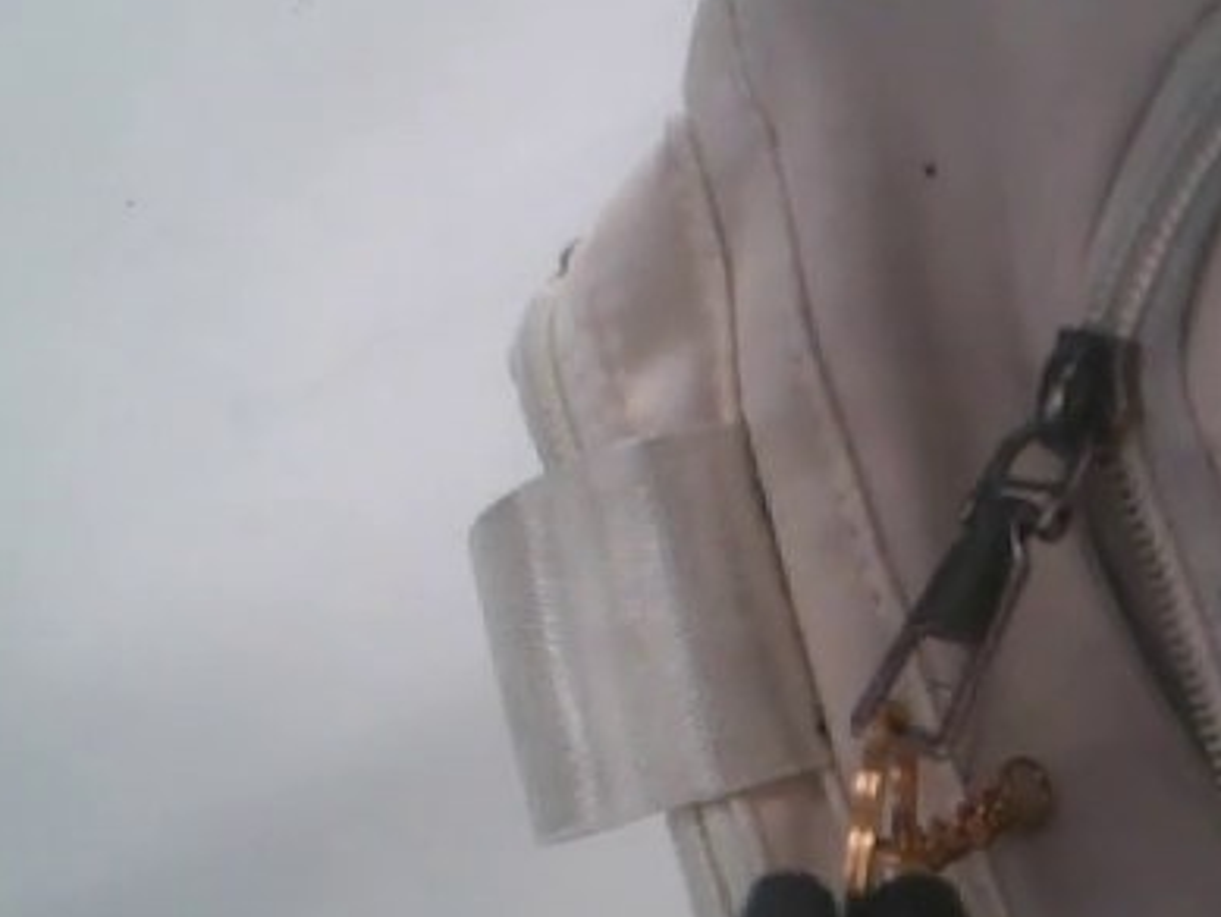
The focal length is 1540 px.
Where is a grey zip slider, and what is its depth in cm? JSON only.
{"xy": [962, 582], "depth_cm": 16.4}
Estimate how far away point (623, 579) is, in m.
0.166
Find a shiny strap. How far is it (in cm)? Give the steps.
Position in the image: (654, 683)
Endpoints: (597, 453), (685, 806)
Apparent size = sqrt((685 - 597)^2 + (806 - 453)^2) = 364 px
Actual size ≈ 3.9 cm
Depth = focal length * actual size / apparent size = 1540 * 3.9 / 364 = 16.5 cm
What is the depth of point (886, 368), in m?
0.165
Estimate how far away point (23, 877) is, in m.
0.330
